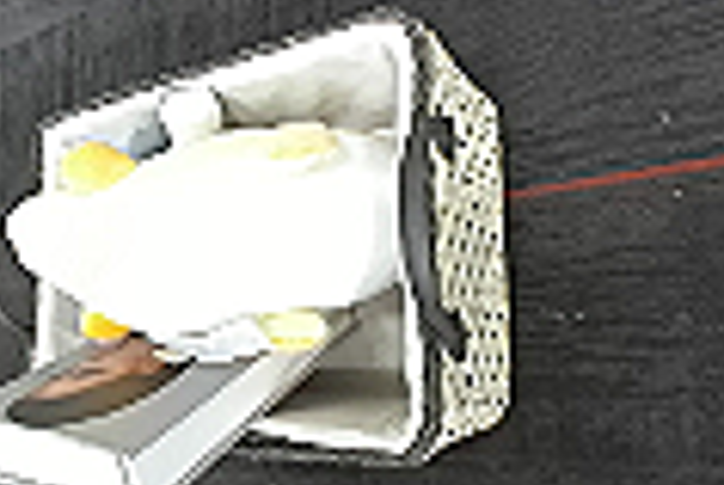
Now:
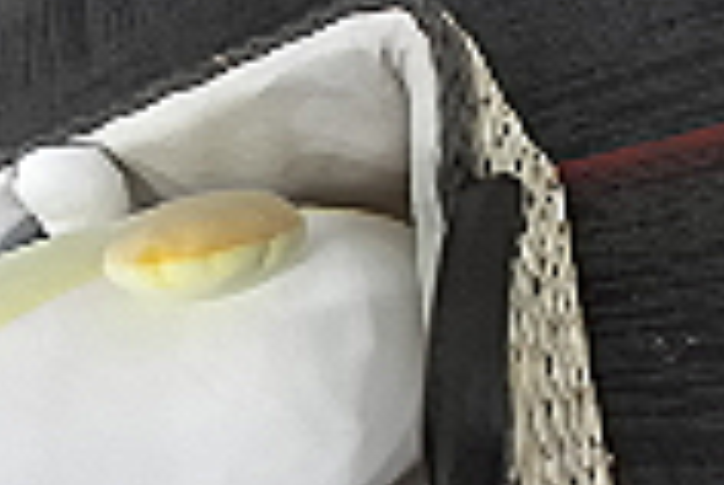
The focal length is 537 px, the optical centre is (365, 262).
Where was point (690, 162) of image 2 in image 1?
[586, 198]
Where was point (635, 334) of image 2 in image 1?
[544, 310]
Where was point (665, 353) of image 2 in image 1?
[562, 323]
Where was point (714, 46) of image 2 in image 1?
[609, 123]
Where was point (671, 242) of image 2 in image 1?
[572, 249]
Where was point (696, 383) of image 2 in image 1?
[579, 343]
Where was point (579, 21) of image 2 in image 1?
[527, 96]
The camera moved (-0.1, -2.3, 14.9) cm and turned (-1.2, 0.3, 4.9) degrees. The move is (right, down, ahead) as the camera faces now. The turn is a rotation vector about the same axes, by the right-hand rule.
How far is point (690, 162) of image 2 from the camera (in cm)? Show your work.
Same point in image 1: (586, 198)
Lens distortion: small
Corrected for the turn = (586, 198) rotated by (1.2, -0.3, -4.9) degrees = (577, 168)
Parallax in x = 577 - 690 = -113 px
Pixels from centre = 577 - 365 = 212 px
Depth = (focal length * move right - pixels from centre * move ahead) / parallax = (537 * (-0.1) - 212 * 14.9) / (-113) = (-53.7 - 3158.8) / (-113) = -3212.5 / (-113) = 28.4 cm
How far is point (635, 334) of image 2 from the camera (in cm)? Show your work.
Same point in image 1: (544, 310)
Lens distortion: small
Corrected for the turn = (544, 310) rotated by (1.2, -0.3, -4.9) degrees = (544, 283)
Parallax in x = 544 - 635 = -91 px
Pixels from centre = 544 - 365 = 179 px
Depth = (focal length * move right - pixels from centre * move ahead) / parallax = (537 * (-0.1) - 179 * 14.9) / (-91) = (-53.7 - 2667.1) / (-91) = -2720.8 / (-91) = 29.9 cm
